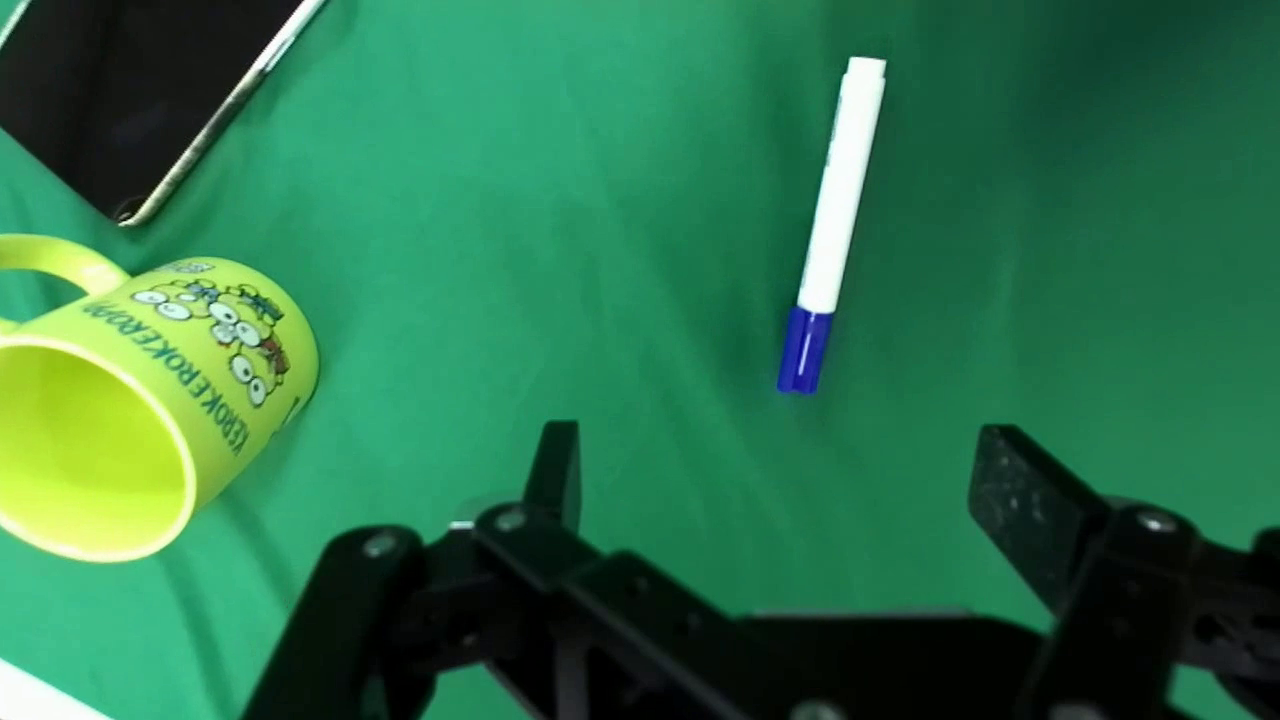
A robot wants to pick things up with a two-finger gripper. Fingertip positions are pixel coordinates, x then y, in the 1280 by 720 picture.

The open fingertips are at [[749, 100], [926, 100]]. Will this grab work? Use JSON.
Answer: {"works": false, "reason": "off_balance"}

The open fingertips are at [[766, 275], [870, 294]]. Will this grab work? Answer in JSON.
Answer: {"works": true}

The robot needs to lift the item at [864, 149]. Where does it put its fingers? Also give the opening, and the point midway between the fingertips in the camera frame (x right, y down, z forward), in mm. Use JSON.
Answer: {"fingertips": [[749, 229], [915, 222]], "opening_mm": 65, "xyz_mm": [75, -55, 292]}

